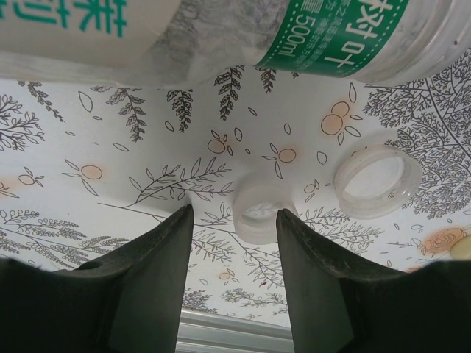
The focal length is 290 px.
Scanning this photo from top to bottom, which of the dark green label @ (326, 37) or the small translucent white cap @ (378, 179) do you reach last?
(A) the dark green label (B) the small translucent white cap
B
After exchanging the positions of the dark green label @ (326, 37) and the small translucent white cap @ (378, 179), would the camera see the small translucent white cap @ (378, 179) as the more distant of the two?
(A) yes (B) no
B
